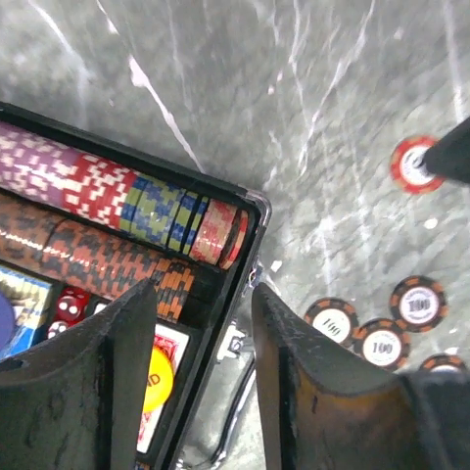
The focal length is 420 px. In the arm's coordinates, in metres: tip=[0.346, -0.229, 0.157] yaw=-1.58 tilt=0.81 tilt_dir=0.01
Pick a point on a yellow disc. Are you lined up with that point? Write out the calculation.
Yellow disc: at (160, 374)
Spot straight below the gripper: (216, 253)
Gap right in the image ≈ -0.036 m
Gap up in the image ≈ -0.081 m
Image right, in the arm's axes = (cos(yaw), sin(yaw)) = (cos(-1.58), sin(-1.58)) = (-0.009, -1.000)
Image up, in the arm's axes = (-sin(yaw), cos(yaw)) = (1.000, -0.009)
Move = gap right * image right + gap up * image up = -0.036 * (-0.009, -1.000) + (-0.081) * (1.000, -0.009) = (-0.081, 0.037) m
Goal = tip + move = (0.346, -0.229) + (-0.081, 0.037) = (0.265, -0.192) m
Length of the move = sqrt((-0.081)^2 + 0.037^2) = 0.089 m
Lined up (within 0.02 m)? 0.089 >= 0.02, so no
